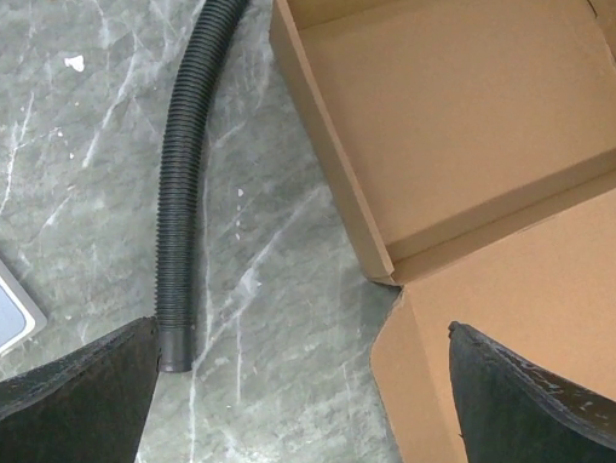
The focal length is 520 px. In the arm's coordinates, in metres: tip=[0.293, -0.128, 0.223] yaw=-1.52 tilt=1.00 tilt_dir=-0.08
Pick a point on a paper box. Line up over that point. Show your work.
Paper box: pixel (562, 217)
Where the gripper would land: (256, 325)
Error right in the picture ≈ 0.190 m
Error up in the picture ≈ 0.070 m
Picture right, in the arm's axes = (cos(yaw), sin(yaw)) = (cos(-1.52), sin(-1.52)) = (0.051, -0.999)
Picture up, in the arm's axes = (-sin(yaw), cos(yaw)) = (0.999, 0.051)
Move = error right * picture right + error up * picture up = 0.190 * (0.051, -0.999) + 0.070 * (0.999, 0.051) = (0.080, -0.186) m
Target = tip + move = (0.293, -0.128) + (0.080, -0.186) = (0.373, -0.314) m
Length of the move = sqrt(0.080^2 + (-0.186)^2) = 0.202 m
Lined up before the move (within 0.02 m)? 0.202 >= 0.02, so no
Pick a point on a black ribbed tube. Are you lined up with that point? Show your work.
Black ribbed tube: pixel (224, 0)
Where the gripper would land: (256, 325)
Error right in the picture ≈ -0.026 m
Error up in the picture ≈ 0.211 m
Picture right, in the arm's axes = (cos(yaw), sin(yaw)) = (cos(-1.52), sin(-1.52)) = (0.051, -0.999)
Picture up, in the arm's axes = (-sin(yaw), cos(yaw)) = (0.999, 0.051)
Move = error right * picture right + error up * picture up = -0.026 * (0.051, -0.999) + 0.211 * (0.999, 0.051) = (0.209, 0.037) m
Target = tip + move = (0.293, -0.128) + (0.209, 0.037) = (0.502, -0.091) m
Length of the move = sqrt(0.209^2 + 0.037^2) = 0.212 m
Lined up (within 0.02 m)? 0.212 >= 0.02, so no
